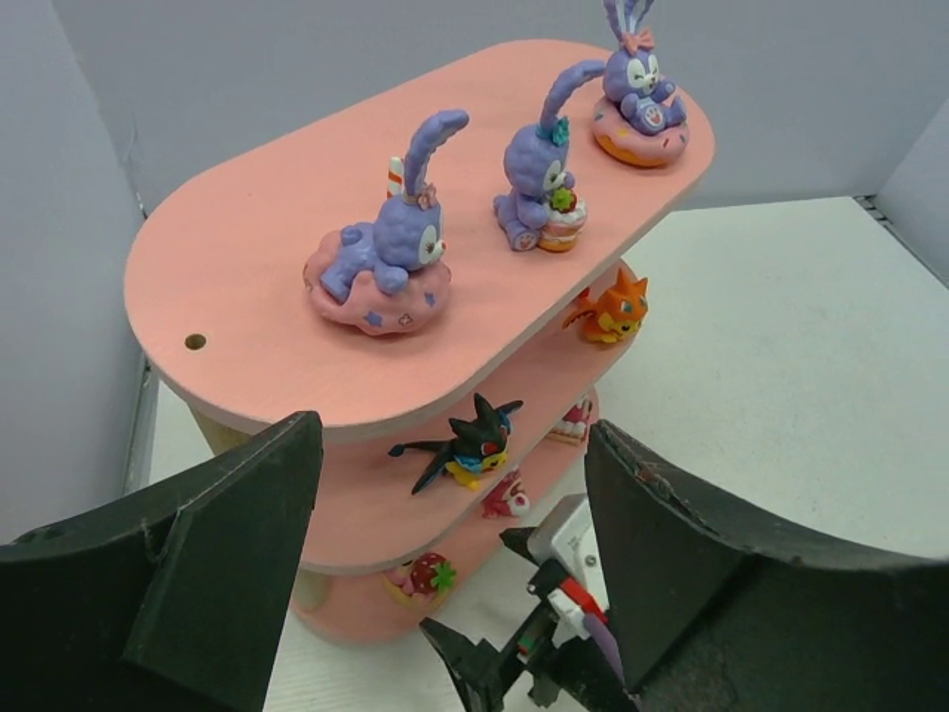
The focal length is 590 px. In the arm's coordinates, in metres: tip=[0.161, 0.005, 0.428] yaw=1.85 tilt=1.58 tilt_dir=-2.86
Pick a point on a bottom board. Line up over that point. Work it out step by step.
Bottom board: at (358, 611)
Spot straight below the gripper: (441, 542)
Error right in the image: about -0.063 m
Error up in the image: about 0.067 m, ignoring height (the point only appears below the landing spot because of the viewpoint)
Image right, in the arm's axes = (cos(yaw), sin(yaw)) = (cos(1.85), sin(1.85)) = (-0.276, 0.961)
Image up, in the arm's axes = (-sin(yaw), cos(yaw)) = (-0.961, -0.276)
Move = error right * image right + error up * image up = -0.063 * (-0.276, 0.961) + 0.067 * (-0.961, -0.276) = (-0.047, -0.079) m
Target = tip + move = (0.161, 0.005) + (-0.047, -0.079) = (0.114, -0.074) m
Length of the move = sqrt((-0.047)^2 + (-0.079)^2) = 0.092 m
Lined up before moving (within 0.02 m)? 0.092 >= 0.02, so no
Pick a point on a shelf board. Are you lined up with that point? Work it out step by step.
Shelf board: at (218, 255)
Spot straight below the gripper: (441, 542)
Error right in the image: about -0.109 m
Error up in the image: about 0.123 m
Image right, in the arm's axes = (cos(yaw), sin(yaw)) = (cos(1.85), sin(1.85)) = (-0.276, 0.961)
Image up, in the arm's axes = (-sin(yaw), cos(yaw)) = (-0.961, -0.276)
Move = error right * image right + error up * image up = -0.109 * (-0.276, 0.961) + 0.123 * (-0.961, -0.276) = (-0.088, -0.139) m
Target = tip + move = (0.161, 0.005) + (-0.088, -0.139) = (0.073, -0.134) m
Length of the move = sqrt((-0.088)^2 + (-0.139)^2) = 0.165 m
Lined up (within 0.02 m)? 0.165 >= 0.02, so no
